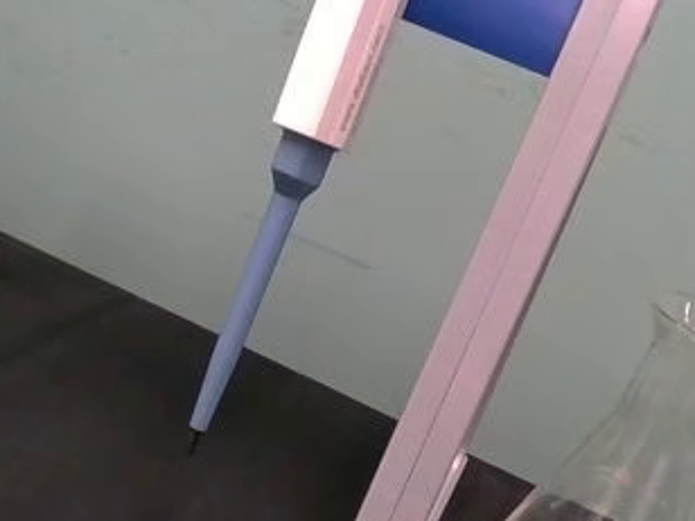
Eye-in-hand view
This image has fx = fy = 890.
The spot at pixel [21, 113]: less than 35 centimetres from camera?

no

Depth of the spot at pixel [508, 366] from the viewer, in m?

0.701 metres

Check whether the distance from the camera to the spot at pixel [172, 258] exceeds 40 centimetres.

yes

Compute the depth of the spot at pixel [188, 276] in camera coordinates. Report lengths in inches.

32.0 inches

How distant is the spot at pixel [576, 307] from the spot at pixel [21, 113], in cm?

52.7 centimetres

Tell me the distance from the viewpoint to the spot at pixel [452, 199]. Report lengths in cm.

69.7 centimetres

